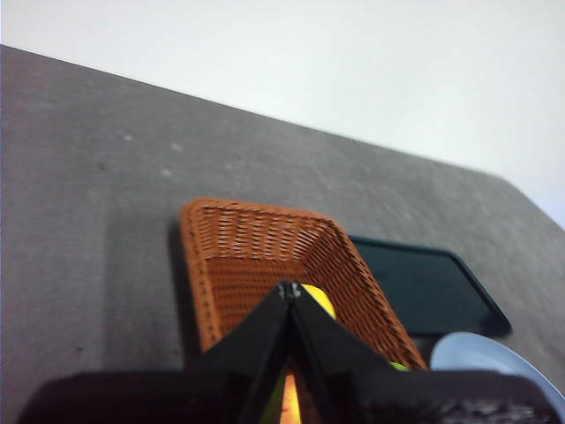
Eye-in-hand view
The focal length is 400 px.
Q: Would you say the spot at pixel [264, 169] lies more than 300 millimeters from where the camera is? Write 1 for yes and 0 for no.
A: 1
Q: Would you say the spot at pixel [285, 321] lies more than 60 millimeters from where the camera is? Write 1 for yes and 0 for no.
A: 1
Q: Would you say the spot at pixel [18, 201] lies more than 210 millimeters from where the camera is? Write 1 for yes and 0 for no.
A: 1
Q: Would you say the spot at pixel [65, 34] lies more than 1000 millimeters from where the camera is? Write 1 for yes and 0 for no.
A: 0
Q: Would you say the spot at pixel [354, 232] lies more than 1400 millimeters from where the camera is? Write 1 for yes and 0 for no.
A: 0
